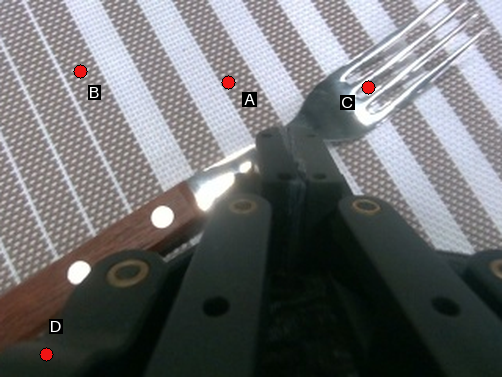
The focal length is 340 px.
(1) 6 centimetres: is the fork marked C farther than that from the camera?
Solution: Yes.
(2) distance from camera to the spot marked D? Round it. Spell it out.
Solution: Five centimetres.
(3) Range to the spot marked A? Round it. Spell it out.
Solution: Twelve centimetres.
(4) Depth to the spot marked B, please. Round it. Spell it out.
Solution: Twelve centimetres.
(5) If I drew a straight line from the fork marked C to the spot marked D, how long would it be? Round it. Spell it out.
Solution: Eleven centimetres.
